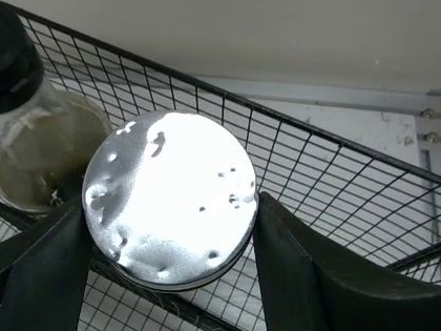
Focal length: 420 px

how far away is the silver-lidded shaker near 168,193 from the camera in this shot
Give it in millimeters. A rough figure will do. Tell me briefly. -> Around 127 mm.
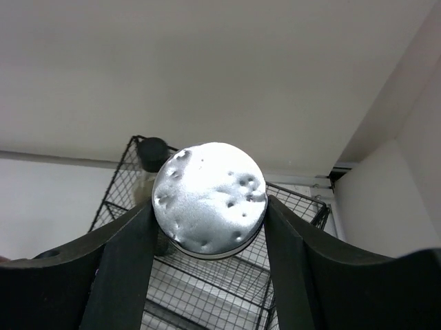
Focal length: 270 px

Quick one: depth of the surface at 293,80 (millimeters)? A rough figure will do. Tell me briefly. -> Maybe 448 mm.
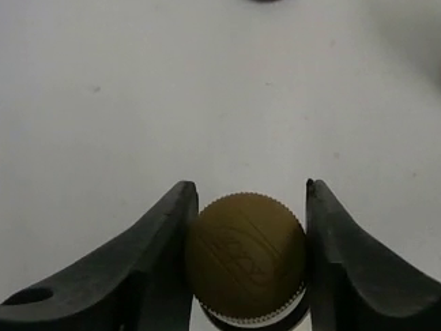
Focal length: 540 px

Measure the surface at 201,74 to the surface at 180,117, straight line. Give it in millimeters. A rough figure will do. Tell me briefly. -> approx 29 mm
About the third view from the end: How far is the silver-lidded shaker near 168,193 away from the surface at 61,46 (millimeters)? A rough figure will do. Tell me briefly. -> About 392 mm apart.
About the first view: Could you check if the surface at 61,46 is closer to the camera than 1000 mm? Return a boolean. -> true
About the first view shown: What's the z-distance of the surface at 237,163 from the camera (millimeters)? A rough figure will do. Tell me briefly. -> Approximately 133 mm.
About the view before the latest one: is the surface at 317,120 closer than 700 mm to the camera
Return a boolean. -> true
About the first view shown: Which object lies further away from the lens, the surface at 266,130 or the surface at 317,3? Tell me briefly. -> The surface at 266,130, I'd say.
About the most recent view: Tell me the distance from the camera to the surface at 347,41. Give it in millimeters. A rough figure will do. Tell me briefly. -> 301 mm, roughly.
